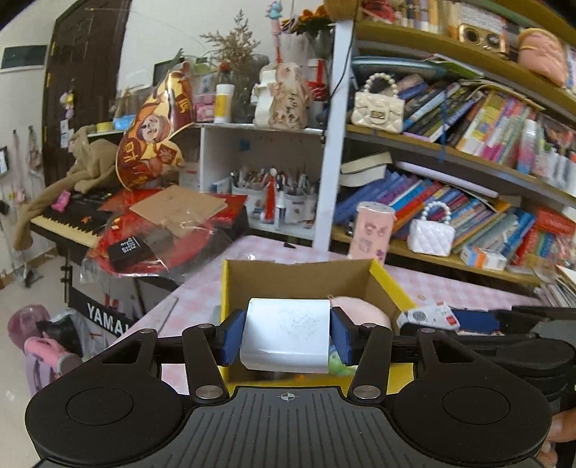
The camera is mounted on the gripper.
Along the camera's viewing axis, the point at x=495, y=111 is 494 millimetres out.
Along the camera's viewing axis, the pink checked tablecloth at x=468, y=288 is 581 millimetres out.
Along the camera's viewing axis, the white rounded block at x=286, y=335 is 132 millimetres out.
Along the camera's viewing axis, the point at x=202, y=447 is 41 millimetres out.
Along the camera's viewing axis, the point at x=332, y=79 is 530 millimetres out.
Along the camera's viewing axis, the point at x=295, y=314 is 138 millimetres out.
